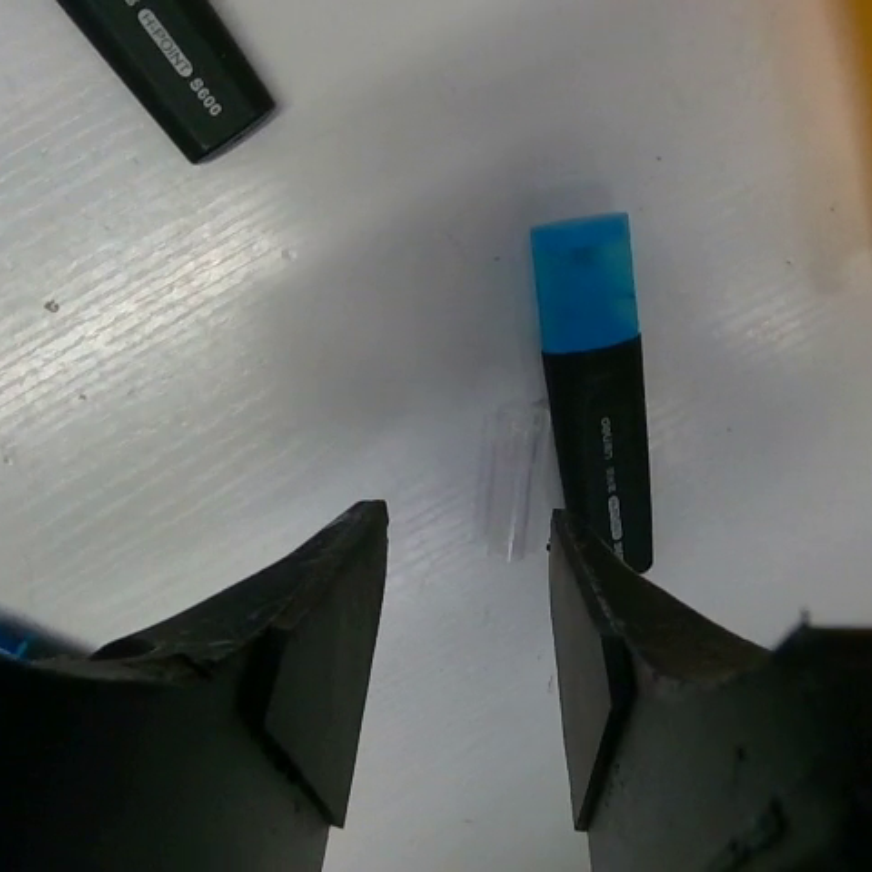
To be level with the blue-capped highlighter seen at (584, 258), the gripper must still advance 0.068 meters.
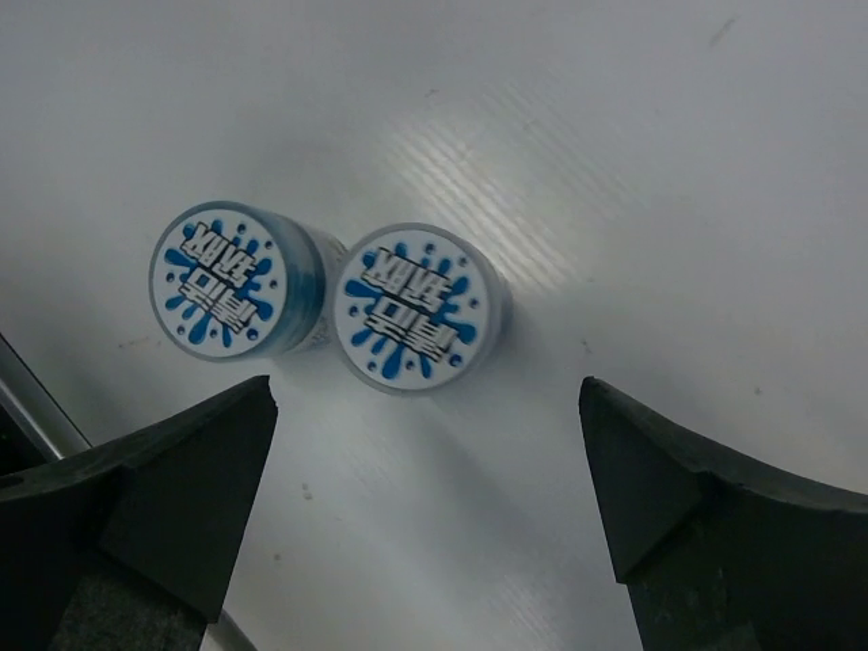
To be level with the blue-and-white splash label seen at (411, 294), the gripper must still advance 0.050 meters.
